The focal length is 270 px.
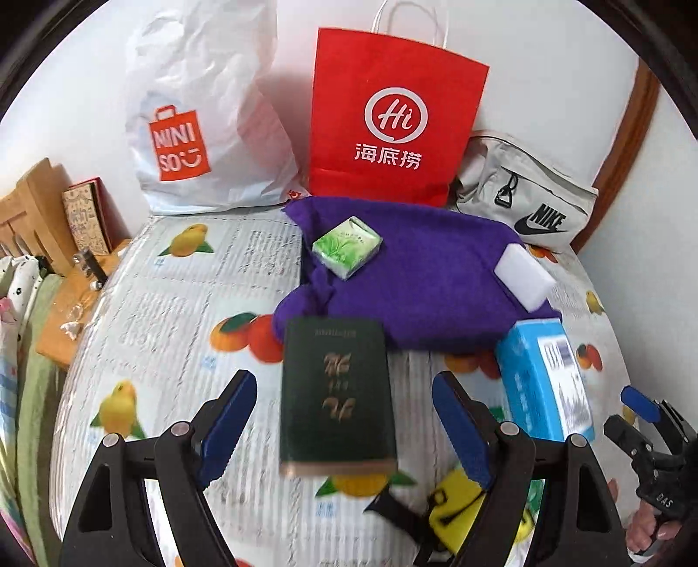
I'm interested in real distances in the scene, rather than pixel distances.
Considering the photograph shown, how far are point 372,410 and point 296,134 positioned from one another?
430 mm

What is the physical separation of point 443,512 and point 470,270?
0.31 meters

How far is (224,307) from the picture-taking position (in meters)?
0.27

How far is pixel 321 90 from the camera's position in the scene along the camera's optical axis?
0.874ft

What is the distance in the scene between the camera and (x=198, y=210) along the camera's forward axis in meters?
0.34

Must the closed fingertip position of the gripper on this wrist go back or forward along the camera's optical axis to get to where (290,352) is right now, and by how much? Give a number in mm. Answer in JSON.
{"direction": "forward", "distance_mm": 59}

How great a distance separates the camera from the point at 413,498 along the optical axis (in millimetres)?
184

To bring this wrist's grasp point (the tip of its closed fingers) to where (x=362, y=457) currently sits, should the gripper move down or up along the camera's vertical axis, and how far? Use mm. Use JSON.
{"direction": "down", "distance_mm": 64}

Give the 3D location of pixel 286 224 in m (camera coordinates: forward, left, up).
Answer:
(0.359, 0.081, 0.110)

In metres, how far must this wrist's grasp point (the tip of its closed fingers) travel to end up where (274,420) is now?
0.12

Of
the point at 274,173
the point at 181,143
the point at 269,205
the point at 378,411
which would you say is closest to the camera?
the point at 378,411

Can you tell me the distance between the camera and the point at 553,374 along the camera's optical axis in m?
0.20

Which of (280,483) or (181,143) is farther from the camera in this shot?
(181,143)

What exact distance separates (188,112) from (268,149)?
0.399 feet

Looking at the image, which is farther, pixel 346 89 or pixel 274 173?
pixel 274 173

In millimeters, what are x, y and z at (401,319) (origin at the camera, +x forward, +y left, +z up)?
(254, -54, -16)

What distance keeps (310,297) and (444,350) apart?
0.15 meters

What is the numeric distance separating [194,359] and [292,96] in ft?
1.39

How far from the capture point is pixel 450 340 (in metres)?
0.25

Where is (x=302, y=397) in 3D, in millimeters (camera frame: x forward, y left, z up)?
(170, 28, -63)

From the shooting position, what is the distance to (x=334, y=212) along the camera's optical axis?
0.35 metres

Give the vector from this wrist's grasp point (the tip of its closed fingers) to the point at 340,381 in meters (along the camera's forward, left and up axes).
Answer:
(0.048, 0.003, -0.019)

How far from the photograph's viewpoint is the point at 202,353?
0.24m

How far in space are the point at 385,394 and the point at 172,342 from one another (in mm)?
217

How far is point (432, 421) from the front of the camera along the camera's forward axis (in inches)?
9.00

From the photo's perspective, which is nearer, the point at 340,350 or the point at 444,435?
the point at 340,350

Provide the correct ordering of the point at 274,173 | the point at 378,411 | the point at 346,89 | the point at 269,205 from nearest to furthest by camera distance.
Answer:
1. the point at 378,411
2. the point at 346,89
3. the point at 274,173
4. the point at 269,205
